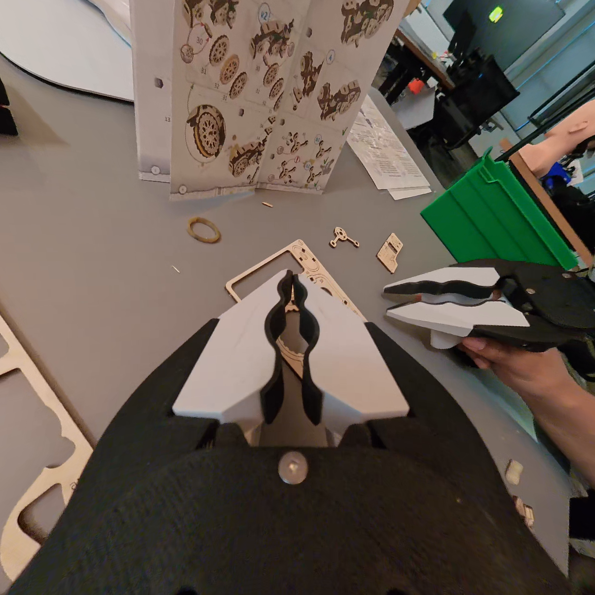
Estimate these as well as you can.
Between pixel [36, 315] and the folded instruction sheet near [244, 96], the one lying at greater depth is the folded instruction sheet near [244, 96].
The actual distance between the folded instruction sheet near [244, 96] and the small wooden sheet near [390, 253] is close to 9 in.
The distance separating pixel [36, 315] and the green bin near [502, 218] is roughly 19 in.
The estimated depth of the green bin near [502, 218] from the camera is 14 in.
